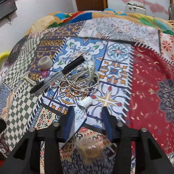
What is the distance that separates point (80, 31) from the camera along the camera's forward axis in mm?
230

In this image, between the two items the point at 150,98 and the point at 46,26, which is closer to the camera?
the point at 150,98

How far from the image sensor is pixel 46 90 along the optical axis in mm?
168

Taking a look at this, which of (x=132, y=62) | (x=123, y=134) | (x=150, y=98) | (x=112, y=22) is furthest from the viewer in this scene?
(x=112, y=22)

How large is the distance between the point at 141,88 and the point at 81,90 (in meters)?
0.116

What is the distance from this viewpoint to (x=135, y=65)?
0.534 feet

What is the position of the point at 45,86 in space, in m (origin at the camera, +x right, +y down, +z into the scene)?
(-0.094, -0.001, 0.170)

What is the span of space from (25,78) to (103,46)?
255 mm

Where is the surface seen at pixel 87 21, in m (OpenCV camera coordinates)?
(0.001, -0.244, 0.236)

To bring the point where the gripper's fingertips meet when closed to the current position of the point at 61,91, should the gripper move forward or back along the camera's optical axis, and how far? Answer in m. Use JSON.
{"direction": "forward", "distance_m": 0.032}

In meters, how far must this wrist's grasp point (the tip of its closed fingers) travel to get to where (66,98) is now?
0.048

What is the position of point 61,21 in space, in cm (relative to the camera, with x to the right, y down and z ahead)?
(-15.9, -41.2, 38.0)

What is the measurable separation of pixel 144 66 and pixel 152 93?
70 millimetres

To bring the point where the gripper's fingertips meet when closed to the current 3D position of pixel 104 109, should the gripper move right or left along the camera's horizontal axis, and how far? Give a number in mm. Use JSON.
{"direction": "right", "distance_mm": 23}

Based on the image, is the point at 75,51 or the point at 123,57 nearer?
the point at 123,57

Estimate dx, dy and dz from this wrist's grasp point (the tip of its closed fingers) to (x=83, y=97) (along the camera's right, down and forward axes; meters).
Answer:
(-0.007, -0.020, 0.017)

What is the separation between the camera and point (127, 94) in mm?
134

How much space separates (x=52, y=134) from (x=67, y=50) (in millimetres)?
220

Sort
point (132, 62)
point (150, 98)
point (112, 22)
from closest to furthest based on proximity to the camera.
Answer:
point (150, 98) → point (132, 62) → point (112, 22)

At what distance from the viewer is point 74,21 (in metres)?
0.276

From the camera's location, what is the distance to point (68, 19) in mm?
365

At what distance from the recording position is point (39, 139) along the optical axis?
60mm

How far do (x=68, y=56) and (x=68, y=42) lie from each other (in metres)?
0.063

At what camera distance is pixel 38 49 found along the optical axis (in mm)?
253

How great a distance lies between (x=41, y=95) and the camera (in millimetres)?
162

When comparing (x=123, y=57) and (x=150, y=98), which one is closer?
(x=150, y=98)

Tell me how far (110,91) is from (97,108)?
1.49 inches
